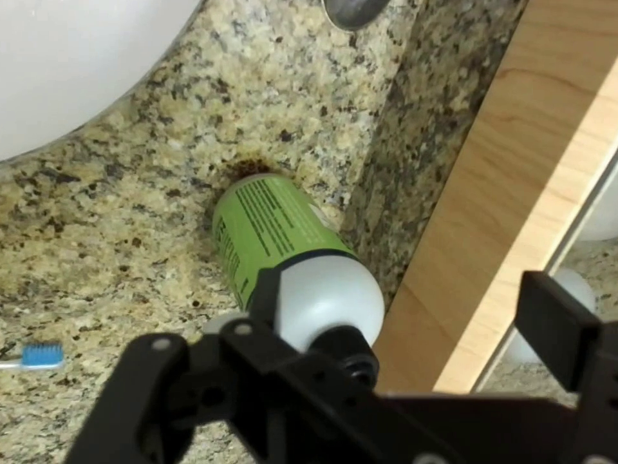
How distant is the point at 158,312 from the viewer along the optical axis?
326 mm

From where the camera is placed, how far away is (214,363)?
0.367ft

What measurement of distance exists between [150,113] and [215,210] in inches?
2.60

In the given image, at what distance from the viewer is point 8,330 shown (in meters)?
0.293

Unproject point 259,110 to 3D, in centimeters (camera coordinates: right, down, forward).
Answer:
(-2.9, -7.1, 27.5)

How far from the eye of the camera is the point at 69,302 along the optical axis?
0.298 m

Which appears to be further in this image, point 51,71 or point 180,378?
point 51,71

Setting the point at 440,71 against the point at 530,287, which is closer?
the point at 530,287

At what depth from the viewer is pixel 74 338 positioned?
12.33 inches

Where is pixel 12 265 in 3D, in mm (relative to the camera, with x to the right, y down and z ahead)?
(-170, 19, 273)

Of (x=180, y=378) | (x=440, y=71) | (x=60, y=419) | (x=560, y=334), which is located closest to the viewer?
(x=180, y=378)

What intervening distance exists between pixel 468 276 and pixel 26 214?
0.775 ft

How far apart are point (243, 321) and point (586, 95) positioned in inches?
6.05

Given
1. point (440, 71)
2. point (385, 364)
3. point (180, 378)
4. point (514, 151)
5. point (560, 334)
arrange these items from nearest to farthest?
point (180, 378) < point (560, 334) < point (514, 151) < point (440, 71) < point (385, 364)

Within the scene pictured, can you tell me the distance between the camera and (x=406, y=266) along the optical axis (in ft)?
0.890

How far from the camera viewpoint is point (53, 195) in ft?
0.855

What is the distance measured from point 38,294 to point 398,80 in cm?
25.4

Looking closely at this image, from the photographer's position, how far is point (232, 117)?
272mm

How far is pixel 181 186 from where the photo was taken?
28.3 centimetres

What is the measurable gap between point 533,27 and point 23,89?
0.785 feet

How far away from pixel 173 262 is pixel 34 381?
0.126 m

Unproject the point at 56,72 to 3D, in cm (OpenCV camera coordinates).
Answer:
(-12.4, -7.9, 23.5)

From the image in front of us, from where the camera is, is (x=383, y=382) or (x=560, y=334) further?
(x=383, y=382)
